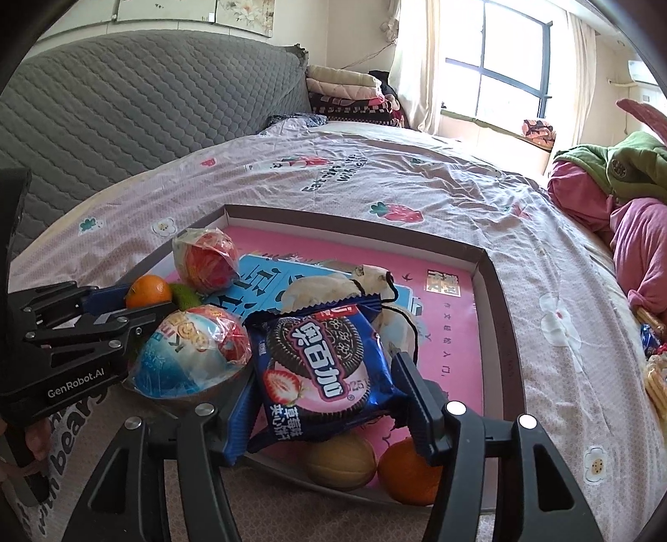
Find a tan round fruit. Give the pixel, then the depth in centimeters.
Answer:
[341,460], 8.1 centimeters

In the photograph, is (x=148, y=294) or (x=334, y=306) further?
(x=148, y=294)

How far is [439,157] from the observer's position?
2.130ft

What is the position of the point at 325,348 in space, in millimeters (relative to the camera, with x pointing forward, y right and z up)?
(97, -3, -30)

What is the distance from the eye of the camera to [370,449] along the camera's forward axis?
8.5 centimetres

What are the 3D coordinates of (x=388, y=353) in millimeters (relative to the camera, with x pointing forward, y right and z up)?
(129, 29, -43)

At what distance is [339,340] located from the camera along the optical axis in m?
0.100

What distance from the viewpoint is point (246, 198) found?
36.9cm

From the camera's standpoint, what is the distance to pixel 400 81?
1884mm

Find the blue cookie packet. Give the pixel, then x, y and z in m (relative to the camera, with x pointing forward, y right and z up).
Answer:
(326, 363), at (0.093, -0.003, -0.035)

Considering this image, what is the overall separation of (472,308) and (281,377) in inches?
6.91

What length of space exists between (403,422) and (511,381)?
0.084m

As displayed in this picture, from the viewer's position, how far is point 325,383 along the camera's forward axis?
0.087 metres

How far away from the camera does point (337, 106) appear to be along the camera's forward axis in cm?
154.9

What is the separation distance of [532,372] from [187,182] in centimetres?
58.2

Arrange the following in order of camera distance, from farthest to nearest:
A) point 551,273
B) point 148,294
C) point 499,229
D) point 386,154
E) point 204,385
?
point 386,154 > point 499,229 > point 551,273 > point 148,294 > point 204,385

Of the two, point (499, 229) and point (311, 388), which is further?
point (499, 229)

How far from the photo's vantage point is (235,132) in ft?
3.134

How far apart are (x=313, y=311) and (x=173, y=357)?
6.9 centimetres
